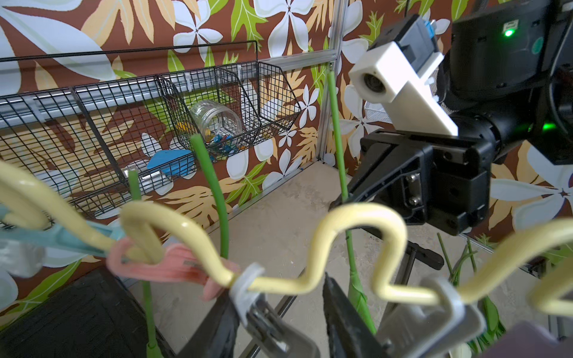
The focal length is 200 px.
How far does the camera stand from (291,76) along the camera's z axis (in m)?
0.620

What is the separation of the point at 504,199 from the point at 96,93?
3.039 ft

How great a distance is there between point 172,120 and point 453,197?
0.434m

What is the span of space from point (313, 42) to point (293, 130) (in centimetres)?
26.5

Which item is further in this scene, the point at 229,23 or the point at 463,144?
the point at 229,23

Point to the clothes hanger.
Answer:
[365,214]

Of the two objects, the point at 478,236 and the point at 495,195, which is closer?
the point at 495,195

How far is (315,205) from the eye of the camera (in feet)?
2.216

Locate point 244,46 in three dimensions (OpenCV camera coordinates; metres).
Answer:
(-0.093, -0.283, 0.468)

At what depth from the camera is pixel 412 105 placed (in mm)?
154

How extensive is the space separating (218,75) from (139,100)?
15.3 centimetres

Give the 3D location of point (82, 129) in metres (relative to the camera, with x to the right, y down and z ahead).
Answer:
(-0.330, -0.071, 0.328)

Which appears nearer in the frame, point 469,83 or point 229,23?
point 469,83

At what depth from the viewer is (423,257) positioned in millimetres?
523

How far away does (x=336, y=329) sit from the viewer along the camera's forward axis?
2.96 inches

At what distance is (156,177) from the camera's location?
0.305 metres

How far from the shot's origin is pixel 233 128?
39.8 cm

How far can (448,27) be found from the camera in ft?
1.594
